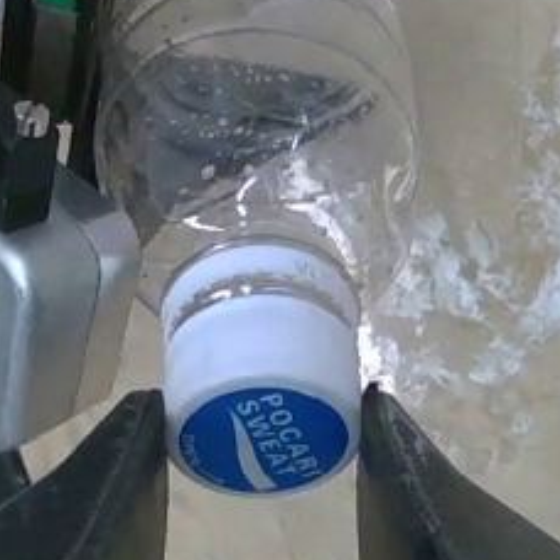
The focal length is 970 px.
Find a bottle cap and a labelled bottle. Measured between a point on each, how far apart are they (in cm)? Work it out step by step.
Bottle cap: pixel (261, 315), depth ≈ 13.3 cm
Labelled bottle: pixel (256, 128), depth ≈ 18.2 cm
Offset in the image plane ≈ 3.4 cm
Depth offset = 18.2 - 13.3 = 4.9 cm
Total distance = √(offset in the image plane² + depth offset²) = √(3.4² + 4.9²) = 6.0 cm
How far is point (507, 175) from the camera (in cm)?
34.9
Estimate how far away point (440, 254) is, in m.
0.361
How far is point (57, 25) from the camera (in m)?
0.178
